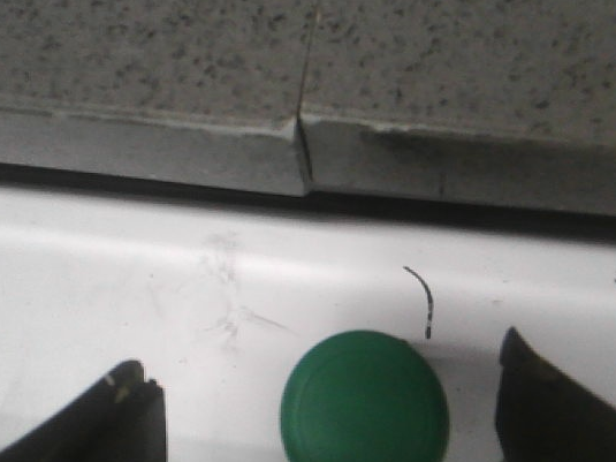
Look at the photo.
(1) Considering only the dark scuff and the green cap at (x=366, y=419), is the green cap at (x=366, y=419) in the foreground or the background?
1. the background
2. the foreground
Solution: 2. the foreground
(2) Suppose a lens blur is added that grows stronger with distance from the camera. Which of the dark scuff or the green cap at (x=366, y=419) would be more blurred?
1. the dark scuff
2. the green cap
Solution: 1. the dark scuff
